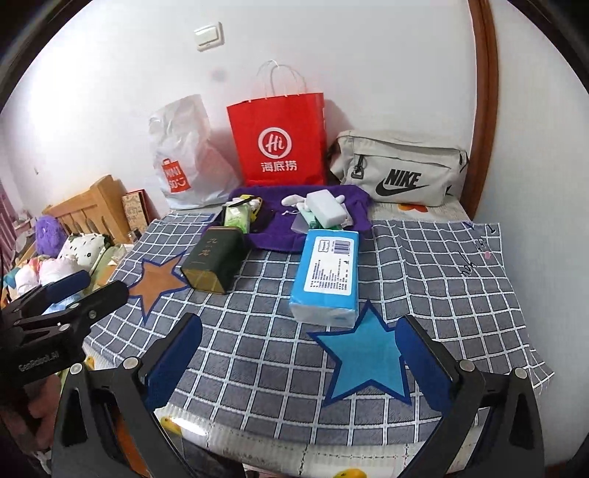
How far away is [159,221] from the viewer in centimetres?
58.4

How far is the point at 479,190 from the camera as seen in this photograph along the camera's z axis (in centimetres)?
54.9

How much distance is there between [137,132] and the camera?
2.054ft

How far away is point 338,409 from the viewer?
0.728 ft

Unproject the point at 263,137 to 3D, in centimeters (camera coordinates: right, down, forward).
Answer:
(-8.9, -28.2, 51.5)

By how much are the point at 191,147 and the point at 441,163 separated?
63.1cm

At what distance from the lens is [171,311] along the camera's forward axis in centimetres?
35.5

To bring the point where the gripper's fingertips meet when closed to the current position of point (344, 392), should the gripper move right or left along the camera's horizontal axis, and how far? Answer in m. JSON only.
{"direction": "right", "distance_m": 0.056}

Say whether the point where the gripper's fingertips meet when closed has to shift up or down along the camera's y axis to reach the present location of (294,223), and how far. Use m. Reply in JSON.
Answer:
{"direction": "up", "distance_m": 0.093}

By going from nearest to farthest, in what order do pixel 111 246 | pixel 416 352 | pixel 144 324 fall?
pixel 416 352 → pixel 144 324 → pixel 111 246

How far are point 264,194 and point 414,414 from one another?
1.890 feet

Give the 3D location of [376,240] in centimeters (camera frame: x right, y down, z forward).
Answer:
(15.7, -2.0, 44.6)

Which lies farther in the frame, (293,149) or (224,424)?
(293,149)

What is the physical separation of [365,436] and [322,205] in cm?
40.1

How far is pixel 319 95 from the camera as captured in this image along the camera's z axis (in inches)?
18.31

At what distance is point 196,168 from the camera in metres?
0.507

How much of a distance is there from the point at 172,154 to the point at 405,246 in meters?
0.593

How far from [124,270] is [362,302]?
0.543m

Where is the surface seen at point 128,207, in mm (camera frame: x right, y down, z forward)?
(-793, -198, 825)

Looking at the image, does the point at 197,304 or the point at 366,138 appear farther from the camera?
the point at 366,138

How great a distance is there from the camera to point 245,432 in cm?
20.8

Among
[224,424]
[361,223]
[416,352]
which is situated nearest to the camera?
[416,352]

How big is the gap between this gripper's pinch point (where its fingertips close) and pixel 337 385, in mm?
186

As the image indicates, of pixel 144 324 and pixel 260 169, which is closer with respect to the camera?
pixel 144 324

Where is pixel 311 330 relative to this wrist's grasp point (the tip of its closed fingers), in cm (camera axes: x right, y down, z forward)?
(1.7, 8.0, 18.7)

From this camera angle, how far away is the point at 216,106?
566mm

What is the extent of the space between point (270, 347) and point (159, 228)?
0.492 meters
